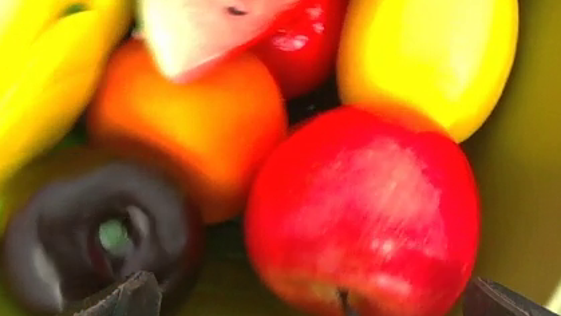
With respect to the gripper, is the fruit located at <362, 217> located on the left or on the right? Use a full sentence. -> Horizontally, the fruit located at <362, 217> is offset from the gripper to the right.
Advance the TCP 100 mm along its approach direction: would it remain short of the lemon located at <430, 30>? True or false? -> false
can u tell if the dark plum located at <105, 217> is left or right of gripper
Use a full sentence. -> Compared with the jaws, the dark plum located at <105, 217> is off to the left.
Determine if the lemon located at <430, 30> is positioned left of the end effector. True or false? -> false
